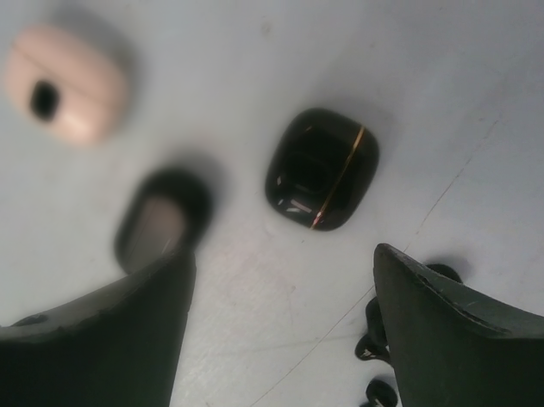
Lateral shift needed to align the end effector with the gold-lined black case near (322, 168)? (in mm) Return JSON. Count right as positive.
{"right_mm": 17}
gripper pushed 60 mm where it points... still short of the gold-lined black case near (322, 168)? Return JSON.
{"estimate": false}
